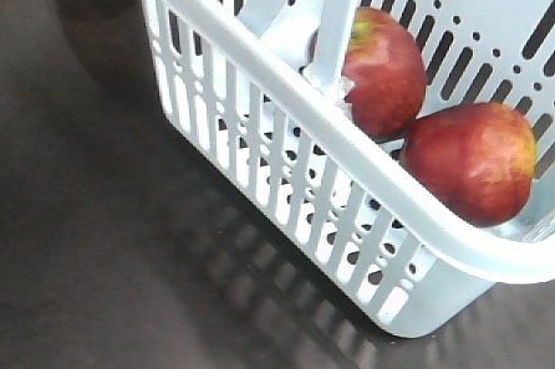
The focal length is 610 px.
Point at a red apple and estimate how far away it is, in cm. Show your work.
Position in the image: (473, 153)
Edges: (433, 114), (528, 199)
Size in pixels = √((528 - 433)² + (199 - 114)²) = 127 px
Actual size ≈ 7.5 cm
Depth = focal length × actual size / size in pixels = 610 × 7.5 / 127 = 36.0 cm
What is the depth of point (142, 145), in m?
0.381
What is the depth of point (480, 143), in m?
0.338
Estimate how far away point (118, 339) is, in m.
0.320
